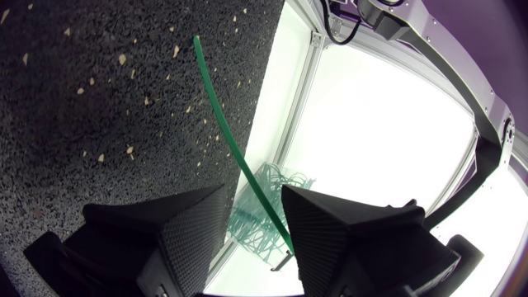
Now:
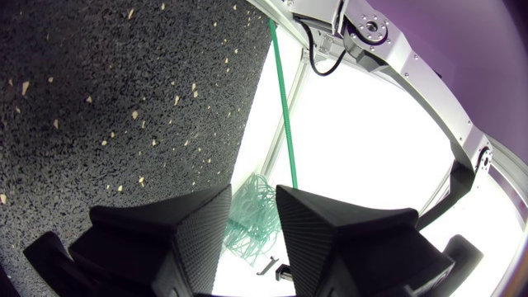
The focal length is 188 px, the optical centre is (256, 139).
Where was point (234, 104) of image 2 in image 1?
[244, 73]
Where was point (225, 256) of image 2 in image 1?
[237, 252]
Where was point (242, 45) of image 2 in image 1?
[252, 7]
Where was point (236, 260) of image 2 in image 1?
[248, 255]
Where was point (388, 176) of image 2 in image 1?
[405, 164]
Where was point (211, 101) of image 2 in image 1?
[218, 63]
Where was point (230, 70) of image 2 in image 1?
[239, 31]
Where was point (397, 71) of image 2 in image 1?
[418, 34]
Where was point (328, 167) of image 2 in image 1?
[343, 155]
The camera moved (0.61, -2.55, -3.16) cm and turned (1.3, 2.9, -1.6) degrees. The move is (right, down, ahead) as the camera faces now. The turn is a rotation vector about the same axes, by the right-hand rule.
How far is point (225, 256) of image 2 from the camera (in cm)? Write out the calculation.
Match in image 1: (237, 252)
Lens distortion: too large to triangulate
Depth by eye ≈ 59.7 cm
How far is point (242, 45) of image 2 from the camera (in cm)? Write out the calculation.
Match in image 1: (252, 7)
Lens distortion: too large to triangulate
Depth by eye ≈ 18.5 cm
